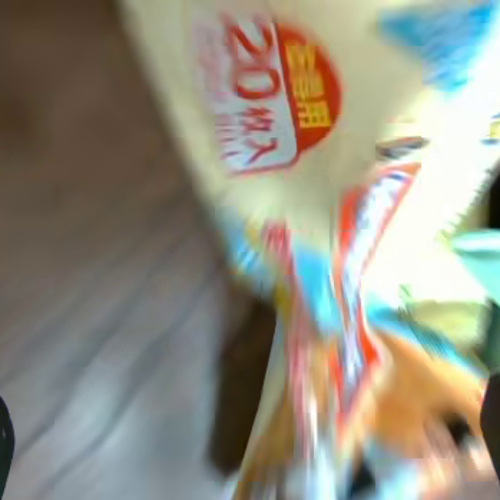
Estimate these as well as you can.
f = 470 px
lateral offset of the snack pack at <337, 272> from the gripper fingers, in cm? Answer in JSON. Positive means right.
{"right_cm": 3.4}

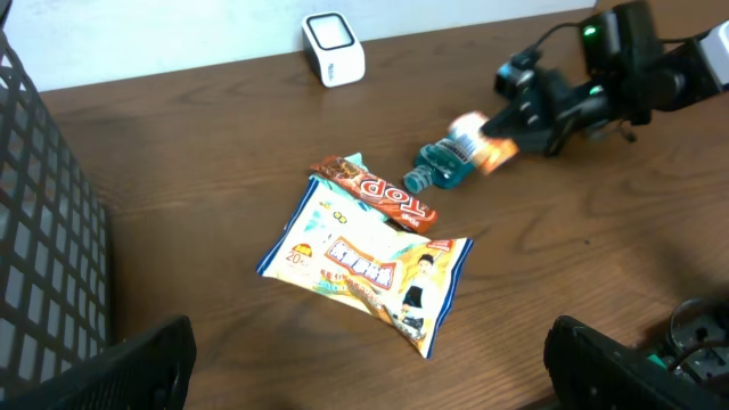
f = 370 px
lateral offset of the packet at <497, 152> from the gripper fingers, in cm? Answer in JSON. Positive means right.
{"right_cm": 15.4}

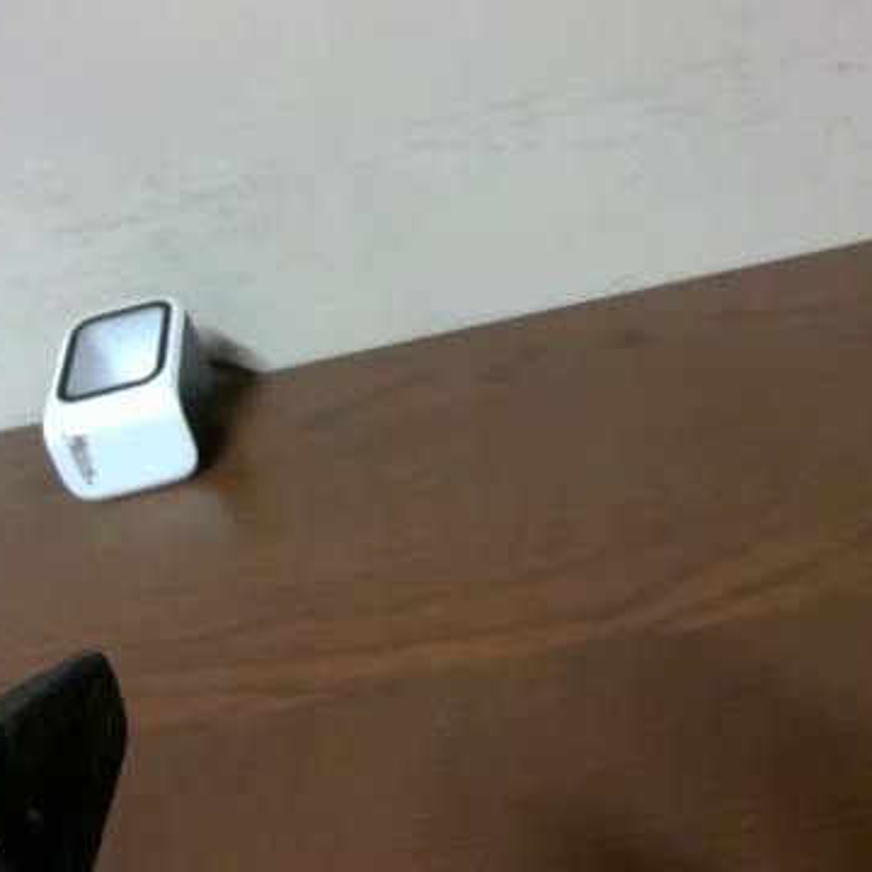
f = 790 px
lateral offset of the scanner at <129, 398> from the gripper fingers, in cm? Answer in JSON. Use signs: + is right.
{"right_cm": -23.0}

